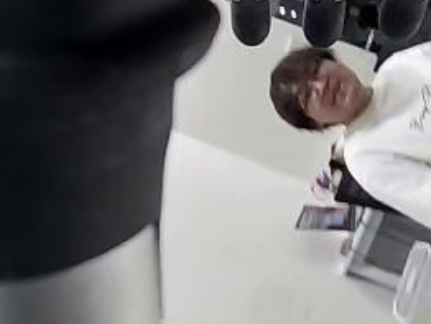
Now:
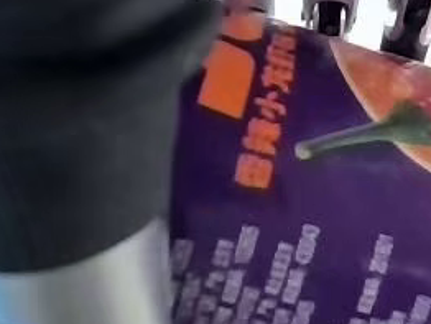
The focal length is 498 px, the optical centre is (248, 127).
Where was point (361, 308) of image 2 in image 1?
out of view
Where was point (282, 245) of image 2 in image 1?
out of view
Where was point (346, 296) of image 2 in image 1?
out of view
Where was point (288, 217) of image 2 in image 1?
out of view
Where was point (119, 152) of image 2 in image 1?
on the gripper
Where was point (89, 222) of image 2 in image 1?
on the gripper
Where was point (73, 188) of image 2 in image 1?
on the gripper
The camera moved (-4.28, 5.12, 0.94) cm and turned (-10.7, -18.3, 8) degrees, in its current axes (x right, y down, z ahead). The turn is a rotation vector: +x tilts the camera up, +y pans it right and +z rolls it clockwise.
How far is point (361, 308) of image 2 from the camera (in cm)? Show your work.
In image 1: out of view, so can't triangulate
Depth ~ 8.8 cm
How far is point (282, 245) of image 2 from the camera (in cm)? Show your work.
In image 1: out of view, so can't triangulate
Depth ~ 8.6 cm
